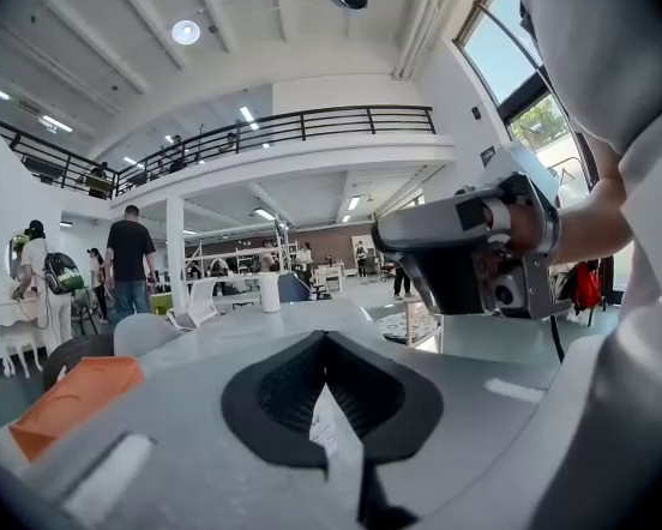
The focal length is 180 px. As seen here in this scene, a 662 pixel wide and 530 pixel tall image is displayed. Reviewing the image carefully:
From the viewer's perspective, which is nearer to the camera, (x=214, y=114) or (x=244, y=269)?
(x=214, y=114)

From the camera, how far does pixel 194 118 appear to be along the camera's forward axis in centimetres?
369.7

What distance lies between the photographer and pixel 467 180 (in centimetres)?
249.4

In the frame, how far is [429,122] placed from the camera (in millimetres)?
2707

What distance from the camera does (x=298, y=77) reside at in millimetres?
2656

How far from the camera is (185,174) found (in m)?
2.428

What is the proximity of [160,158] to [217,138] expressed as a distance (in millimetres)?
1629

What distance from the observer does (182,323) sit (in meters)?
1.654

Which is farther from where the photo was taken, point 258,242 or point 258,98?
point 258,242

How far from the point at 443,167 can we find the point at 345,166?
208.8 cm

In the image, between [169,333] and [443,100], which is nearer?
[169,333]

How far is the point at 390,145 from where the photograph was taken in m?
2.533

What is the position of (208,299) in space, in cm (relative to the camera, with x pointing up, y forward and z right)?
(-45.2, 195.5, -149.1)

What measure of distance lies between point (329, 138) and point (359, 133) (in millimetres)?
697

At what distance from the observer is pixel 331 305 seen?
0.848m

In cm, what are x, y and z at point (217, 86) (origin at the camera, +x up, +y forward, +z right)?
(384.9, 241.3, -248.0)

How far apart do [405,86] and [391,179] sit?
2.211 meters
